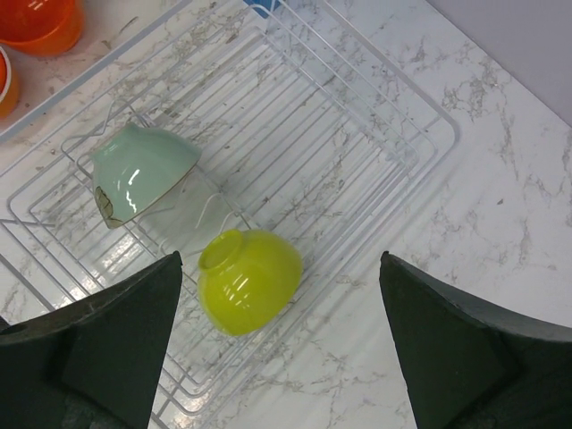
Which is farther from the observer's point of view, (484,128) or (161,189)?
(484,128)

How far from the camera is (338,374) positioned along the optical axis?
41.3cm

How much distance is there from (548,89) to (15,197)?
727mm

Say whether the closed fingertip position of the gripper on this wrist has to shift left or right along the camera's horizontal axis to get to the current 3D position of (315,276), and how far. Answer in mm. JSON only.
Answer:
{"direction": "right", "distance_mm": 40}

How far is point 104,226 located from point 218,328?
0.198m

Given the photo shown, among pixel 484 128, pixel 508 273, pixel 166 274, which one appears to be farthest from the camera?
pixel 484 128

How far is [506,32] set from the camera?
0.488 m

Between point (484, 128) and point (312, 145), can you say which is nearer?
point (312, 145)

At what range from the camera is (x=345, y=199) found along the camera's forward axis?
0.455m

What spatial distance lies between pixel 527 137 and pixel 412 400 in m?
0.534

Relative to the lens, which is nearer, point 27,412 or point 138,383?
point 27,412

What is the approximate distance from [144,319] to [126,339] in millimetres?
13

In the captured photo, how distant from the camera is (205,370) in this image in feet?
1.303

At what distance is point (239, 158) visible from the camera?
0.448 m

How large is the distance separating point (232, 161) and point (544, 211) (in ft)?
1.443

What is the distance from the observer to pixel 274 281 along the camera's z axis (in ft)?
1.024

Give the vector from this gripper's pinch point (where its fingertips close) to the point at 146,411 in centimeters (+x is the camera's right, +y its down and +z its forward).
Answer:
(-4.3, 4.3, -3.7)

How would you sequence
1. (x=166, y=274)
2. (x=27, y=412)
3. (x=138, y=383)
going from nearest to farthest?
(x=27, y=412), (x=138, y=383), (x=166, y=274)

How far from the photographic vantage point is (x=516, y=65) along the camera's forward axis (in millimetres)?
512

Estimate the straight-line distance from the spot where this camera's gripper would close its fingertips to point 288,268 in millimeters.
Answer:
177

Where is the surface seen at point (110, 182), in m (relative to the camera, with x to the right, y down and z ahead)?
(-0.153, -0.029, 0.306)

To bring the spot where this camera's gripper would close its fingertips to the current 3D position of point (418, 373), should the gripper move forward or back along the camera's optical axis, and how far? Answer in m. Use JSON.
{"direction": "back", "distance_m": 0.040}

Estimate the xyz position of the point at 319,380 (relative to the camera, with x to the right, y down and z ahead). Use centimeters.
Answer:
(4.1, 19.5, 41.0)

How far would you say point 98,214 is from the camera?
1.359 ft

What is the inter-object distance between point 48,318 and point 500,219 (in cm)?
52.9

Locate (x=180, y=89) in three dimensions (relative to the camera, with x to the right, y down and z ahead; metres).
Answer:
(-0.137, -0.164, 0.456)

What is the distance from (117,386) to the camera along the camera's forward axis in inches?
3.65
